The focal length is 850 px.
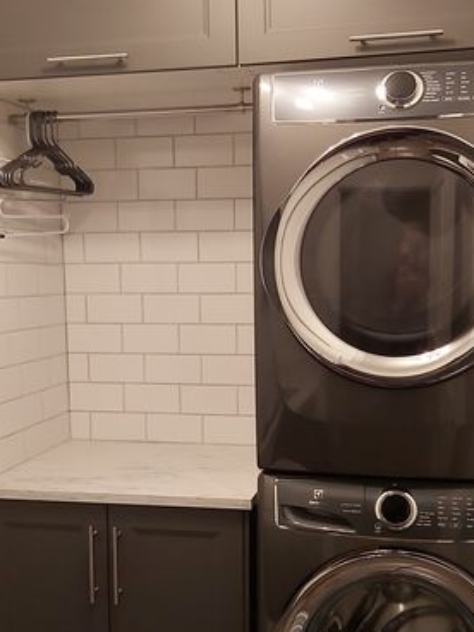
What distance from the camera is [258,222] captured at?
2.04 metres

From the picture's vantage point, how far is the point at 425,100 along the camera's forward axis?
6.31ft

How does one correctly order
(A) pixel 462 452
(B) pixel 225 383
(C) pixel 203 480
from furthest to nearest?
(B) pixel 225 383
(C) pixel 203 480
(A) pixel 462 452

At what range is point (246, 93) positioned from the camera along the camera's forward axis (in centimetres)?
261

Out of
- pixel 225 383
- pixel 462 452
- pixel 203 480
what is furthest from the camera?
pixel 225 383

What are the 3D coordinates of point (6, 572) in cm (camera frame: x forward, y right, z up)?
(240, -67, -74)

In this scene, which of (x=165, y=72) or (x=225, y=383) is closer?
(x=165, y=72)

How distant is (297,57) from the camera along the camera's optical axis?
216cm

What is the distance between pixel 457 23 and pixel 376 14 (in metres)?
0.19

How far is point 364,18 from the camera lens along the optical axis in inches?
83.2

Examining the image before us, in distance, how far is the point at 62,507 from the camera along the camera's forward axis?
234cm

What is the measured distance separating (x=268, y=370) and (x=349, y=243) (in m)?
0.36

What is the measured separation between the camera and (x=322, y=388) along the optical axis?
78.8 inches

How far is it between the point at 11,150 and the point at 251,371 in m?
1.04

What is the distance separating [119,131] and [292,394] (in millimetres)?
1282

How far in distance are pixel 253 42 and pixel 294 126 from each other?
327 mm

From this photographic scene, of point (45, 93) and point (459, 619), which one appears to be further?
point (45, 93)

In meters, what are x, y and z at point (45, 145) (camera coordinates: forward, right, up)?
(2.65, -0.59, 0.52)

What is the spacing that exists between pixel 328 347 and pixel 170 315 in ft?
3.29

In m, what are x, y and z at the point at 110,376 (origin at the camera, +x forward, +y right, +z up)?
(2.96, -0.44, -0.21)

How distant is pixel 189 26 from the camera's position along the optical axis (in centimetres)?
222

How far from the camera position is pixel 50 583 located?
2367 millimetres

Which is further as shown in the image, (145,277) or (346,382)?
(145,277)
